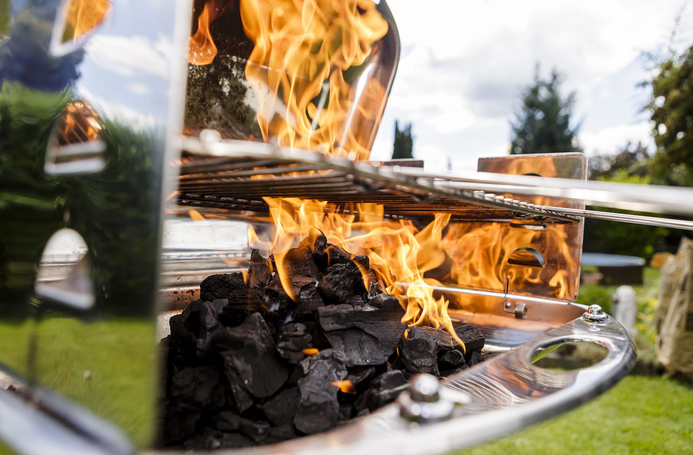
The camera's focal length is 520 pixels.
the burning charcoal at pixel 364,329 range from camera ... 0.513 meters
the grill grate depth (from camera) ... 0.415 meters
distance from the metal bolt at pixel 424,401 to the grill grate at pixel 327,182 ... 0.185 meters
Distance (the point at 159,11, the burning charcoal at pixel 364,329) ... 0.330 meters
